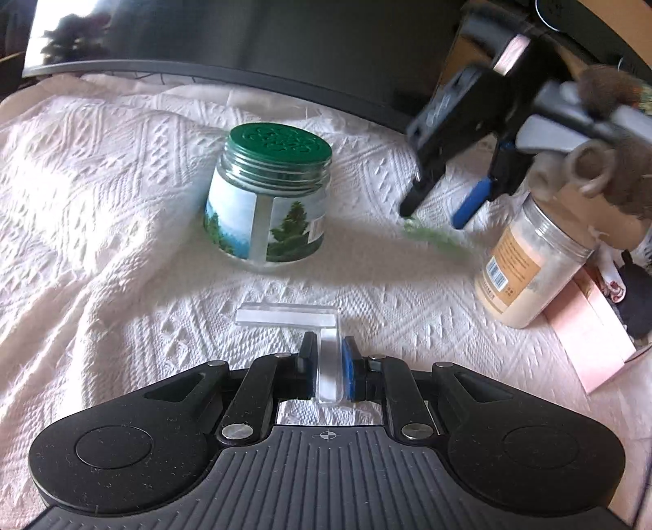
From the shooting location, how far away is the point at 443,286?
0.232 meters

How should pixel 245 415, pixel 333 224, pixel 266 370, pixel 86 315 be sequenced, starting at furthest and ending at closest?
pixel 333 224, pixel 86 315, pixel 266 370, pixel 245 415

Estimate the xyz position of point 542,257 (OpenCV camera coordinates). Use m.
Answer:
(0.151, -0.009, 0.176)

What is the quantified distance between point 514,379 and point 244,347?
0.188 meters

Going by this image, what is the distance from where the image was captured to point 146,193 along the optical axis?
0.169 metres

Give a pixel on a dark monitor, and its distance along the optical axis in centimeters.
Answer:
(285, 45), 22.4 centimeters

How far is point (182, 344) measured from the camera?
0.462ft

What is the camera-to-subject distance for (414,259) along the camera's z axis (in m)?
0.245

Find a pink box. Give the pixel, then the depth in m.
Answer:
[587, 326], 0.194 m

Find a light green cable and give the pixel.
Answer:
(438, 241)

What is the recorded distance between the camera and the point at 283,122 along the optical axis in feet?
0.922

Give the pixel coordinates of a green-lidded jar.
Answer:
(269, 196)

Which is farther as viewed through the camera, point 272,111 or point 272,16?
point 272,111

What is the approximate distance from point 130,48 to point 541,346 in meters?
0.555

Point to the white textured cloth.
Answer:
(102, 196)

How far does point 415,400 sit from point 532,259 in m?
0.171

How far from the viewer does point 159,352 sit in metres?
0.133

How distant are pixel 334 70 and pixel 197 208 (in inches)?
6.76

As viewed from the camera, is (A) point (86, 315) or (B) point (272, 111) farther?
(B) point (272, 111)

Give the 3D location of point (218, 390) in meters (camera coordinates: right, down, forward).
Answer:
(-0.032, 0.035, 0.079)

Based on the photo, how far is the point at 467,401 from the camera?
68 mm

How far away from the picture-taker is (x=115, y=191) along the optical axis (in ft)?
0.539
